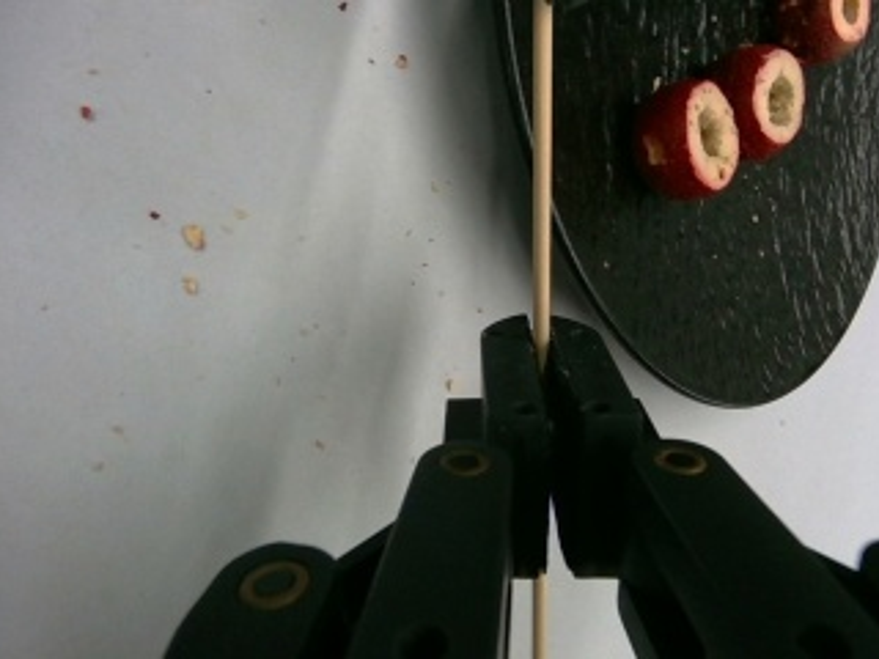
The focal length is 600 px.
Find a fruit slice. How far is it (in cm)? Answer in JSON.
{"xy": [685, 130], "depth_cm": 13.7}
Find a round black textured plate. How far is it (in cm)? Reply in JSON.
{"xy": [726, 278], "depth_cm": 18.1}
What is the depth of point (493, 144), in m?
0.138
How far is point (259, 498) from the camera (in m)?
0.109
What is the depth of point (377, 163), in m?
0.120
